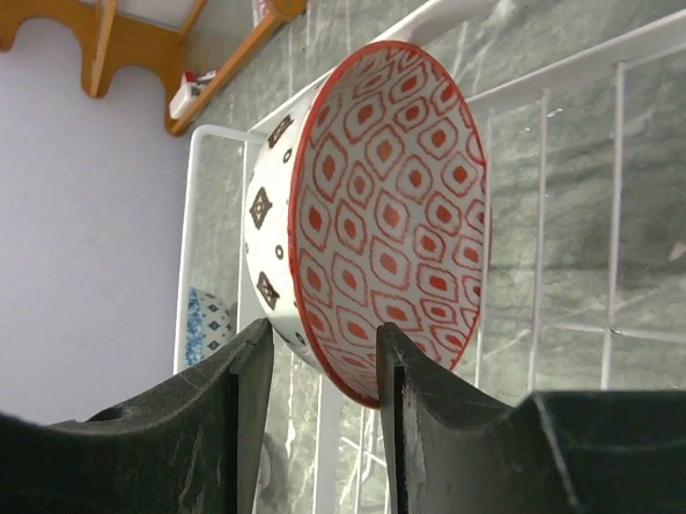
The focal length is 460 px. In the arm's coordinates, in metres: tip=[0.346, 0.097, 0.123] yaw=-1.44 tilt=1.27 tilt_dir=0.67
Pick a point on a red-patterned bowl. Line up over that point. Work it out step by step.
Red-patterned bowl: pixel (363, 222)
Spot straight below the gripper: (479, 323)
Error right in the image ≈ -0.018 m
Error up in the image ≈ 0.040 m
Image right, in the arm's axes = (cos(yaw), sin(yaw)) = (cos(-1.44), sin(-1.44)) = (0.130, -0.991)
Image up, in the arm's axes = (-sin(yaw), cos(yaw)) = (0.991, 0.130)
Move = error right * image right + error up * image up = -0.018 * (0.130, -0.991) + 0.040 * (0.991, 0.130) = (0.037, 0.023) m
Target = tip + move = (0.346, 0.097) + (0.037, 0.023) = (0.383, 0.120) m
Length of the move = sqrt(0.037^2 + 0.023^2) = 0.044 m
Already lined up (within 0.02 m)? 0.044 >= 0.02, so no
